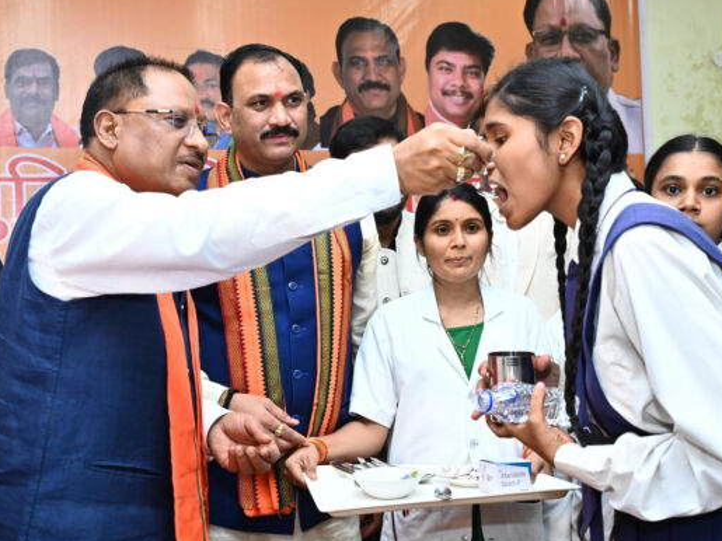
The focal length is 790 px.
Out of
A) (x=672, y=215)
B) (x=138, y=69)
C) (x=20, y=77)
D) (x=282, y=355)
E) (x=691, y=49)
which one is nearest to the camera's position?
(x=672, y=215)

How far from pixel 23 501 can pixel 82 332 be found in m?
0.33

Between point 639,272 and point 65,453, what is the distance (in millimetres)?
1116

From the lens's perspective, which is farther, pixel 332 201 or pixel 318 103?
pixel 318 103

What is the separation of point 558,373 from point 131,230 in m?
1.17

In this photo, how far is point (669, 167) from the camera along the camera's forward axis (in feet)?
9.29

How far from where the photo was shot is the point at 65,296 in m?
1.54

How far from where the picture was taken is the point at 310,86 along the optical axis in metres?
4.07

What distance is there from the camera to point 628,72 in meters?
4.54

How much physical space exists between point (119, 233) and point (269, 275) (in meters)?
0.95

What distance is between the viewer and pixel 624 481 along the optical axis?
143 centimetres

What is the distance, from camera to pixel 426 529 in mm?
2543

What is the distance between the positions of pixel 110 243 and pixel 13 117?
262 centimetres

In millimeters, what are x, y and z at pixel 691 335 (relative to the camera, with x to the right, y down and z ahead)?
(568, 112, 1344)

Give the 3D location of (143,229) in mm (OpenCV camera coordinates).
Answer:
(-399, -76, 1447)

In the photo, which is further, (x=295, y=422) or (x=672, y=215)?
(x=295, y=422)

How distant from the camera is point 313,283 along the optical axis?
7.90 feet

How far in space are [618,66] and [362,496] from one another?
343 centimetres

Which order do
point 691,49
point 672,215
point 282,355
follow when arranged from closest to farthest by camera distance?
point 672,215, point 282,355, point 691,49

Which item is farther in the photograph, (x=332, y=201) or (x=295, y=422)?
(x=295, y=422)

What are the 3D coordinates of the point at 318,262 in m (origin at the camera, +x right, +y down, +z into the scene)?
(-0.13, -0.02, 2.43)

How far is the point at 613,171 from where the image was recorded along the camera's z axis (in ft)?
5.55

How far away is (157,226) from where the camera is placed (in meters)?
1.44
